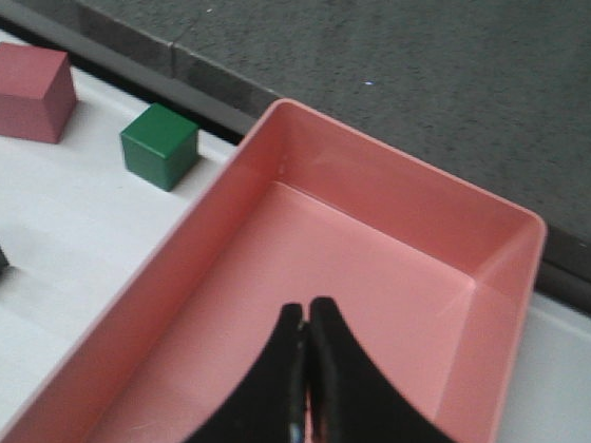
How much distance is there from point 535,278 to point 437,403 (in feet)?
0.505

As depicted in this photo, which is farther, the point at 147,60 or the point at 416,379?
the point at 147,60

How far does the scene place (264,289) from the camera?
439mm

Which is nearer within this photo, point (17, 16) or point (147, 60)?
point (147, 60)

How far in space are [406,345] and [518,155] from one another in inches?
7.52

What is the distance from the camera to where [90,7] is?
1.509ft

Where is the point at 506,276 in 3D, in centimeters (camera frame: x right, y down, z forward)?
(16.9, 4.4, 41.9)

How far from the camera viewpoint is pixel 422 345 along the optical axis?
0.438 meters

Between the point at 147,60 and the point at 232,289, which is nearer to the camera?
the point at 232,289

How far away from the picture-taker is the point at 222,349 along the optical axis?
40.6 cm

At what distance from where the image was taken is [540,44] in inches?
21.69

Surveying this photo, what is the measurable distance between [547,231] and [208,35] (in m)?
0.335

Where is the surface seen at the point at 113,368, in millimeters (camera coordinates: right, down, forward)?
(-119, 96, 349)

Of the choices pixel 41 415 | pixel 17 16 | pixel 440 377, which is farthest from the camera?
pixel 17 16

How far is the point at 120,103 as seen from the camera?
1.722 feet

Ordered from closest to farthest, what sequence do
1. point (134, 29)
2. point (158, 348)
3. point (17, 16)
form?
point (158, 348) < point (134, 29) < point (17, 16)

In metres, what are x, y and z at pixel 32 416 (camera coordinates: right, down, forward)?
(-0.136, 0.100, 0.279)

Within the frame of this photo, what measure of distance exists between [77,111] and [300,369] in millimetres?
494

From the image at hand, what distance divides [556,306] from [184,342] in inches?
13.22

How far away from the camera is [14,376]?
1.236 feet

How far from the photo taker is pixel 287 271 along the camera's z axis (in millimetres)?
452

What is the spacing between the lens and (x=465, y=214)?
0.427 meters
